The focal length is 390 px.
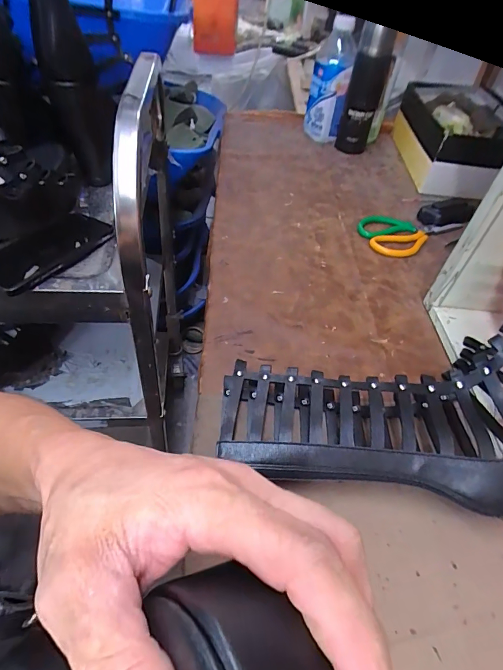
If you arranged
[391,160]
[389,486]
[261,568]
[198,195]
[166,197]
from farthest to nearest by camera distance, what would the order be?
[198,195] → [166,197] → [391,160] → [389,486] → [261,568]

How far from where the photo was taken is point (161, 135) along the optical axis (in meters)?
0.704

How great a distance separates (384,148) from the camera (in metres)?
0.859

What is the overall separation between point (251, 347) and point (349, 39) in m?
0.683

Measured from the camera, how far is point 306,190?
720 mm

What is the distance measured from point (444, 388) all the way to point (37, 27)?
0.657 metres

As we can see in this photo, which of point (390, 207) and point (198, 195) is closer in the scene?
point (390, 207)

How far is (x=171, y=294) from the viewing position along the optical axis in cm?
108.2

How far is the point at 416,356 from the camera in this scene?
18.46 inches

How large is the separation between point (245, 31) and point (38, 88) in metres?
1.005

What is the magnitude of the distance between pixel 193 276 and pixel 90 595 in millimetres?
988

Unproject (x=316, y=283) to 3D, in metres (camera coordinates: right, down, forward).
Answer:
(0.090, -0.072, 0.536)

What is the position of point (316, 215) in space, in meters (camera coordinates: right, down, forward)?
(0.110, -0.201, 0.651)

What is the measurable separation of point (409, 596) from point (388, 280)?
1.274ft

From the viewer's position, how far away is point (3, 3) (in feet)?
1.645

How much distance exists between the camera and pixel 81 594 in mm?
108

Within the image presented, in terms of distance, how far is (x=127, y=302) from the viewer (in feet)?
1.459

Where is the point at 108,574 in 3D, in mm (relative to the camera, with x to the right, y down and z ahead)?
(-43, 72, 115)

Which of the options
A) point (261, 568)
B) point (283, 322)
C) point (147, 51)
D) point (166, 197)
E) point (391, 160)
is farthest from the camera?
point (166, 197)

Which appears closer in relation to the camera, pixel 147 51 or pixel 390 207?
pixel 147 51

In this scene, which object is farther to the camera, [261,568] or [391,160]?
[391,160]

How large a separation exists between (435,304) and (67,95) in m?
0.549

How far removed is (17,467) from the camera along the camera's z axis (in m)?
0.196
